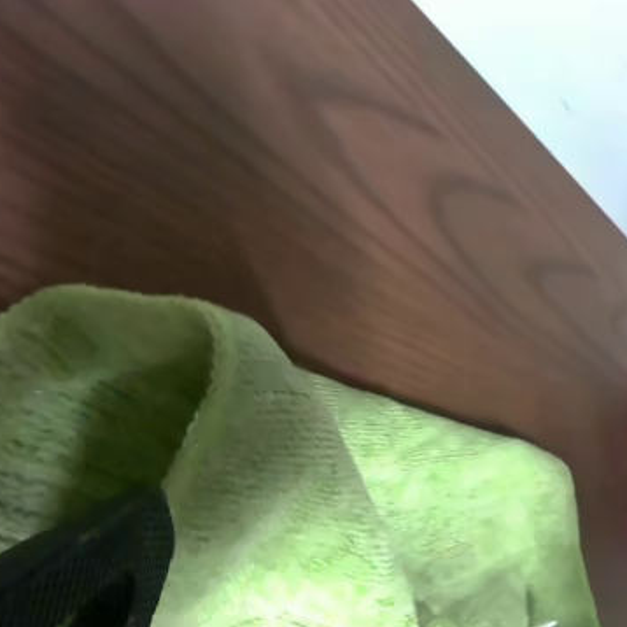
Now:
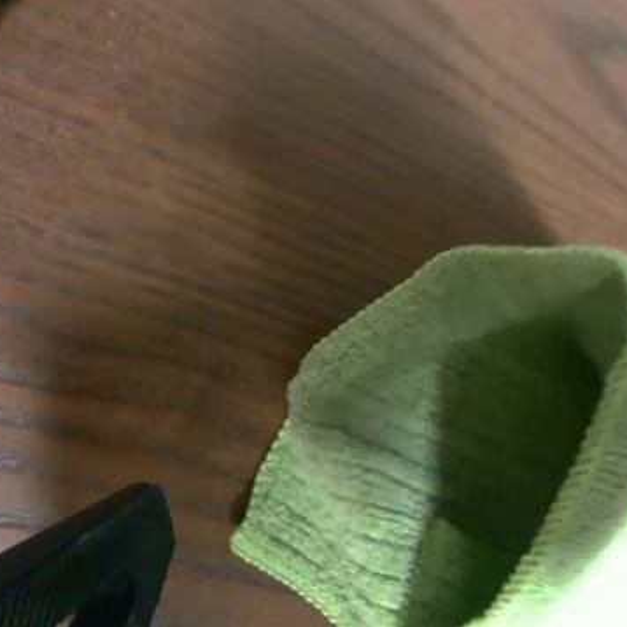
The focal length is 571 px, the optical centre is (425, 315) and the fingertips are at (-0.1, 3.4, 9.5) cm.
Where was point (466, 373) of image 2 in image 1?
[114, 412]
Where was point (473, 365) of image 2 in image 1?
[125, 403]
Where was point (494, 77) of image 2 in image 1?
[202, 108]
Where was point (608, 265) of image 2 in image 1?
[199, 317]
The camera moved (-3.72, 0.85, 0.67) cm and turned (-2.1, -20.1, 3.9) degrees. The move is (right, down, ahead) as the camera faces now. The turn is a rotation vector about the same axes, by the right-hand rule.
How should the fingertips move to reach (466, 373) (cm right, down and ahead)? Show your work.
Match in image 1: (114, 412)
Lens distortion: small
Without the rotation = (114, 412) rotated by (2.1, 20.1, -3.9) degrees = (346, 393)
Parallax in x = 346 - 466 = -120 px
Pixels from centre = 346 - 425 = -79 px
Depth = (focal length * move right - pixels from centre * move ahead) / parallax = (571 * (-3.72) - (-79) * 0.67) / (-120) = (-2124.12 - (-52.93)) / (-120) = -2071.19 / (-120) = 17.3 cm
Right of the camera = (x - centre x) * depth / focal length = (466 - 425) * 17.3 / 571 = 1.2 cm
Down from the camera = (y - centre y) * depth / focal length = (373 - 315) * 17.3 / 571 = 1.8 cm
From the fingertips = (right, down, depth) - fingertips = (1.2, 1.8, 17.3) - (-0.1, 3.4, 9.5) = (1.3, -1.6, 7.8) cm
Would the fingertips close on that exact spot? no
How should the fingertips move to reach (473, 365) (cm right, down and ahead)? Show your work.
Match in image 1: (125, 403)
Lens distortion: small
Without the rotation = (125, 403) rotated by (2.1, 20.1, -3.9) degrees = (354, 385)
Parallax in x = 354 - 473 = -119 px
Pixels from centre = 354 - 425 = -71 px
Depth = (focal length * move right - pixels from centre * move ahead) / parallax = (571 * (-3.72) - (-71) * 0.67) / (-119) = (-2124.12 - (-47.57)) / (-119) = -2076.55 / (-119) = 17.5 cm
Right of the camera = (x - centre x) * depth / focal length = (473 - 425) * 17.5 / 571 = 1.5 cm
Down from the camera = (y - centre y) * depth / focal length = (365 - 315) * 17.5 / 571 = 1.5 cm
From the fingertips = (right, down, depth) - fingertips = (1.5, 1.5, 17.5) - (-0.1, 3.4, 9.5) = (1.6, -1.9, 8.0) cm
Would the fingertips close on that exact spot? no
